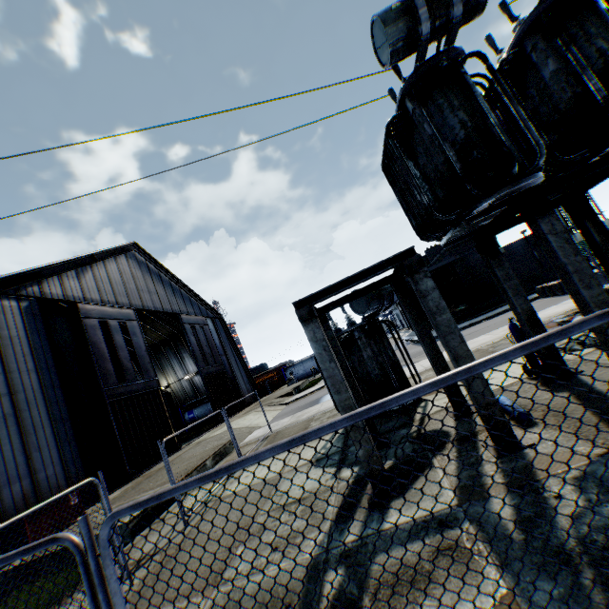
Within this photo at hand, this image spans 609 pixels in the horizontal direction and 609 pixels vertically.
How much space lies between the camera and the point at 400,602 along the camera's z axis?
10.0ft

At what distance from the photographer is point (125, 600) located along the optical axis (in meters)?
2.00

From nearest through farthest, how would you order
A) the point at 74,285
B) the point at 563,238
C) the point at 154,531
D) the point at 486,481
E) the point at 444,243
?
the point at 486,481, the point at 563,238, the point at 444,243, the point at 154,531, the point at 74,285

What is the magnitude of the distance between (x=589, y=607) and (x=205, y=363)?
28811 mm

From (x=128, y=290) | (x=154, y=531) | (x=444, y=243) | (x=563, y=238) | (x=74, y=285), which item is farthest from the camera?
(x=128, y=290)

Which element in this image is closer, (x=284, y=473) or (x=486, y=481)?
(x=486, y=481)

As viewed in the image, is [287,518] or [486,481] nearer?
[486,481]

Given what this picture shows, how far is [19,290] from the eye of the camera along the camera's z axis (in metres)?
15.1

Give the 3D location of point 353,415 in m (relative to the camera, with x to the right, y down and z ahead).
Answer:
(0.29, 0.66, 1.82)

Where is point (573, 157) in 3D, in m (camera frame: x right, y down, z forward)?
(5.00, -2.73, 5.66)

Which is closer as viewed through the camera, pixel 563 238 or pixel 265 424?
pixel 563 238

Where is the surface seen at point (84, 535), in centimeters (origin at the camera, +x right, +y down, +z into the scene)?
(-149, 156, 206)

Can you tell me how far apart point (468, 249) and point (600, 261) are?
25.7 m

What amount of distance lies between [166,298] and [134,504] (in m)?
27.6

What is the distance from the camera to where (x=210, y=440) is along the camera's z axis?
724 inches

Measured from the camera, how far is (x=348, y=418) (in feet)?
5.97

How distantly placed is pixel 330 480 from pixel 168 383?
118 ft

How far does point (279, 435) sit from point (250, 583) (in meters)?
9.51

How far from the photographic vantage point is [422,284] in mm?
5344

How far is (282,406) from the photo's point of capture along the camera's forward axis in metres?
24.9

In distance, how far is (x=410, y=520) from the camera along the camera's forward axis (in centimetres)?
420

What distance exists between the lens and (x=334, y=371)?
216 inches

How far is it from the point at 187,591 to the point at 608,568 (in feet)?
18.1
